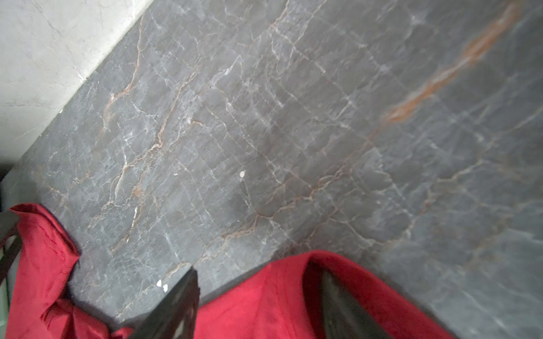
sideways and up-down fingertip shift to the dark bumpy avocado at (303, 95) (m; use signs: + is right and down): not in this picture
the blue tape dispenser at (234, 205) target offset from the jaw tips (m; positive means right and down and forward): not in the image
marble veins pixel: (164, 129)
